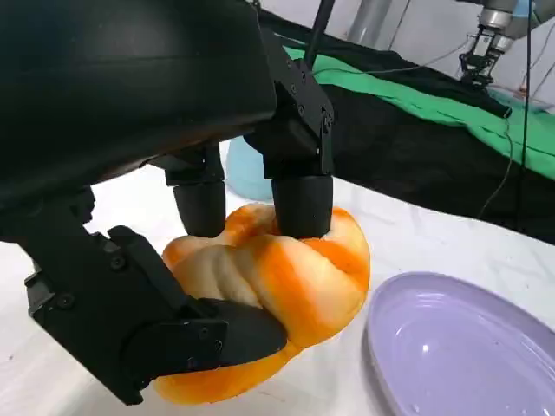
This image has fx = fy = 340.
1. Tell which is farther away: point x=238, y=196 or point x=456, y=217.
Point x=456, y=217.
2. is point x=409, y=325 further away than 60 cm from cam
Nope.
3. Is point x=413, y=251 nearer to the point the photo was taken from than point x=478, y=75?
Yep.
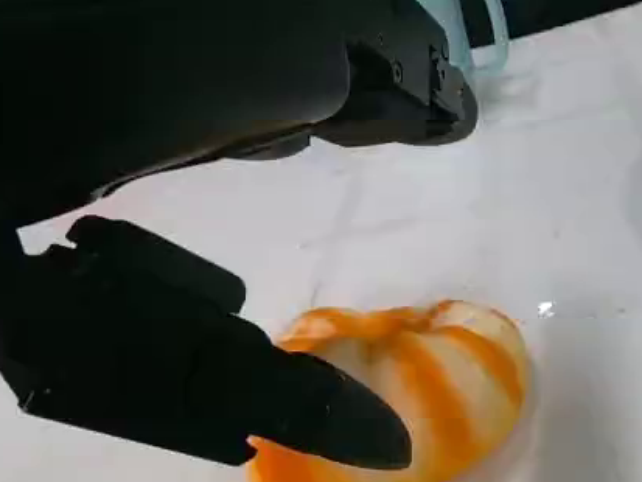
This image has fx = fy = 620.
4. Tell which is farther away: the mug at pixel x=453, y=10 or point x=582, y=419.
The mug at pixel x=453, y=10.
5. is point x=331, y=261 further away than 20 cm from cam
Yep.
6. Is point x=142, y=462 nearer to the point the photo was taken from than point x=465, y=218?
Yep.
